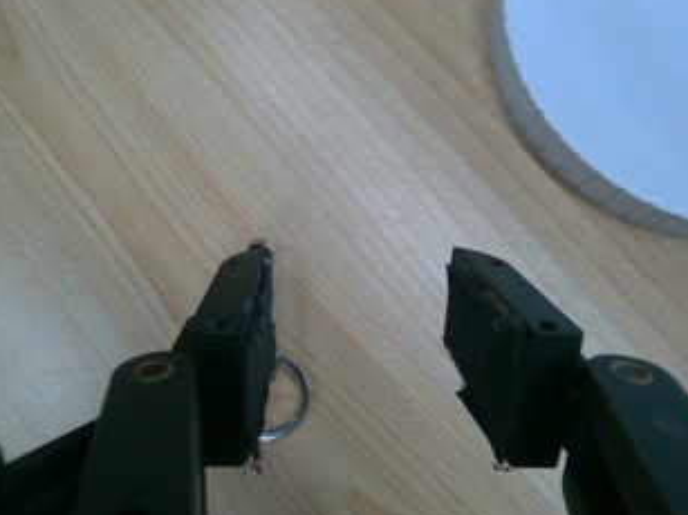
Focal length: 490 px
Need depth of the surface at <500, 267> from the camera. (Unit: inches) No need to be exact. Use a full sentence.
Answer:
The surface at <500, 267> lies at roughly 4 in from the camera.
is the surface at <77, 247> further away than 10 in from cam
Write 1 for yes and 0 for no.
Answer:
0
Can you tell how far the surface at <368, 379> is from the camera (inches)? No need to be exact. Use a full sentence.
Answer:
By my estimate, the surface at <368, 379> is 7 in from the camera.
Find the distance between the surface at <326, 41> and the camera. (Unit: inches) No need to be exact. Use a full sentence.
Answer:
In camera coordinates, the surface at <326, 41> has a depth of 8 in.
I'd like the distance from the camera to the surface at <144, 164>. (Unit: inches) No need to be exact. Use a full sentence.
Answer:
The distance between the lens and the surface at <144, 164> is 7 in.
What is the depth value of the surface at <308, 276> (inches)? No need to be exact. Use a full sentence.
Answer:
From the viewpoint of this photo, the surface at <308, 276> is 7 in away.
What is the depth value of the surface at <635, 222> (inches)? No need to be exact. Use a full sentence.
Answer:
Seen from the camera, the surface at <635, 222> lies at a depth of 7 in.
